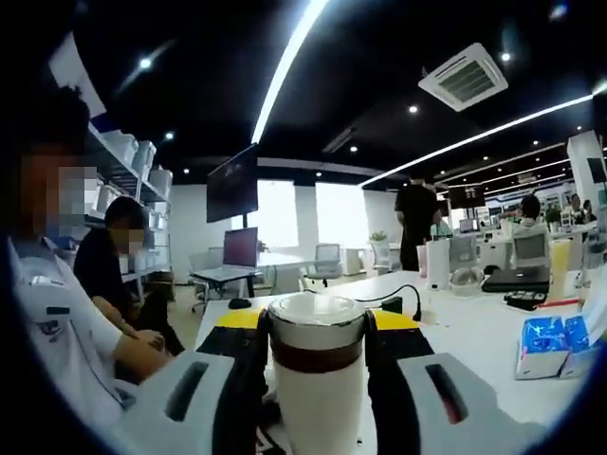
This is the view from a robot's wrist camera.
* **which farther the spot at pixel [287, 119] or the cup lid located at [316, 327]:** The spot at pixel [287, 119]
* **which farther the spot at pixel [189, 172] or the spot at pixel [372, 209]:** The spot at pixel [372, 209]
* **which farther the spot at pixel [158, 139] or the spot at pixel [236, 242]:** The spot at pixel [158, 139]
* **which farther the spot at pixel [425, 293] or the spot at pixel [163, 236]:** The spot at pixel [163, 236]
